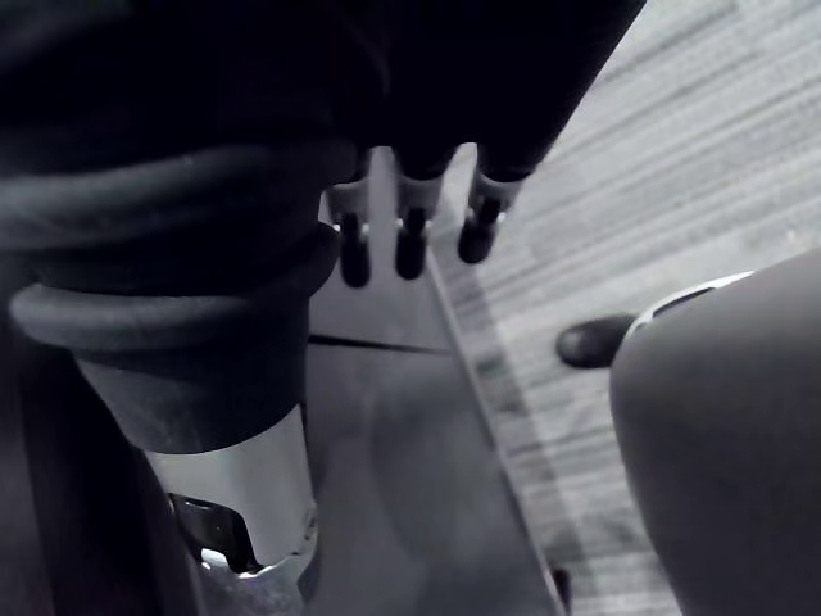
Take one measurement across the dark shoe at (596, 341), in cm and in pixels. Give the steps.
Physical size ≈ 6.4 cm
Opposite edges: (592, 321), (603, 367)
Apparent size = √((603 − 592)² + (367 − 321)²) = 47 px
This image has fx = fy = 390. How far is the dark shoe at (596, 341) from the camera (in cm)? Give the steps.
Depth = focal length × physical size ÷ apparent size = 390 × 6.4 ÷ 47 = 53.1 cm
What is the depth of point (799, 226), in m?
0.432
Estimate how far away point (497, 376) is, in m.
0.594
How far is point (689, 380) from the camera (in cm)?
13.5
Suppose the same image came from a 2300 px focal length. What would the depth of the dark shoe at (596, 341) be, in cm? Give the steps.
Depth = focal length × physical size ÷ apparent size = 2300 × 6.4 ÷ 47 = 313.2 cm
